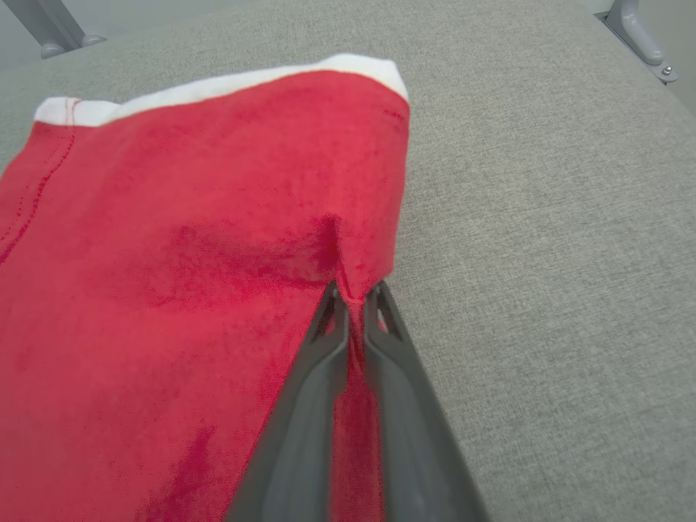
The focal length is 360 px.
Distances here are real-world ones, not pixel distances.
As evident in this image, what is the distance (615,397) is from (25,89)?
37.0 centimetres

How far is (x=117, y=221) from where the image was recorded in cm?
15.1

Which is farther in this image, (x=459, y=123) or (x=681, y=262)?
(x=459, y=123)

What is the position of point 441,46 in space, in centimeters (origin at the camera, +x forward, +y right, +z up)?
(23.8, 6.3, 14.4)

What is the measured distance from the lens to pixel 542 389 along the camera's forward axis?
0.139 metres

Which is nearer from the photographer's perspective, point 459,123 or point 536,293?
point 536,293

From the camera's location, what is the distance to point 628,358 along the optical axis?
143 mm

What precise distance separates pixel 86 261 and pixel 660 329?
0.244 m

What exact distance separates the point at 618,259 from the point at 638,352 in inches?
1.68

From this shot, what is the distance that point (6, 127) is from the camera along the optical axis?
20.9 centimetres

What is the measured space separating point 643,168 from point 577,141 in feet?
0.115

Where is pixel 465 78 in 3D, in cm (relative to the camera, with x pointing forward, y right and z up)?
(22.2, 7.3, 11.3)

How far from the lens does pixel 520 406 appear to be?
13.7 cm

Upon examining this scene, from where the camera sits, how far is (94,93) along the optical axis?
0.220 meters

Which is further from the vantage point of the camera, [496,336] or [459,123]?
[459,123]

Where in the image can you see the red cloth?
(167,289)

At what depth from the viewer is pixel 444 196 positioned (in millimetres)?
181

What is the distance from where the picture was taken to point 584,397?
5.41 inches
